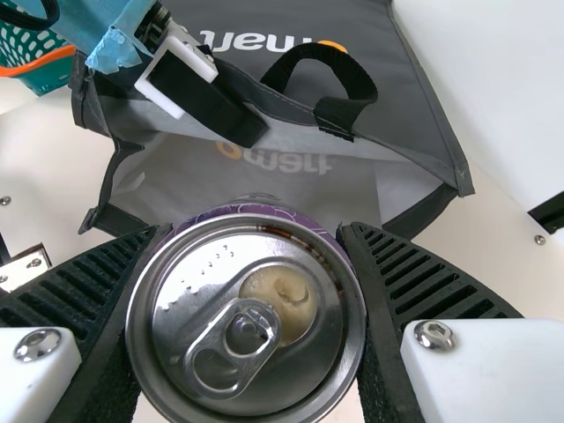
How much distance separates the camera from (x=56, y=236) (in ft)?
1.451

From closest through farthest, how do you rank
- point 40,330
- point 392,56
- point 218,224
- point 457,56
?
point 40,330, point 218,224, point 392,56, point 457,56

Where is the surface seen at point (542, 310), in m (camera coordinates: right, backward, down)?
(0.322, -0.425, 0.124)

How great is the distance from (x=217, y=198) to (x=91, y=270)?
0.990 feet

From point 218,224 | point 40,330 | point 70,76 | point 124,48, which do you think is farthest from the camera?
point 70,76

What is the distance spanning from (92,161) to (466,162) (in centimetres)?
46.9

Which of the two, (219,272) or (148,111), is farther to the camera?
(148,111)

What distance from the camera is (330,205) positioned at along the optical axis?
432mm

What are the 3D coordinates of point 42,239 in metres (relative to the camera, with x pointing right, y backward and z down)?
(-0.308, -0.440, 0.036)

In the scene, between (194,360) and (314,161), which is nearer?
(194,360)

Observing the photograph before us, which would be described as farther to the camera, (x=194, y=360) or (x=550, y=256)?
(x=550, y=256)

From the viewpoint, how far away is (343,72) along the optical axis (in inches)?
11.54

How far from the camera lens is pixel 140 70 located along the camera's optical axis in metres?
0.194

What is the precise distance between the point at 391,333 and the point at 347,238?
4.0 centimetres

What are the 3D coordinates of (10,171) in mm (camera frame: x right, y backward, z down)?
(-379, -476, -55)

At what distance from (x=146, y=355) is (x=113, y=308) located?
13 mm

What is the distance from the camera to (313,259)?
84 millimetres

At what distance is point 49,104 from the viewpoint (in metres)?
0.525

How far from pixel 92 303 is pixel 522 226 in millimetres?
537

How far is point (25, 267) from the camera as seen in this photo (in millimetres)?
426

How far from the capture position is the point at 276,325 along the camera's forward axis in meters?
0.079

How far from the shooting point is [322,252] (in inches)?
3.39

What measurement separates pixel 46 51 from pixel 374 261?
0.624 metres
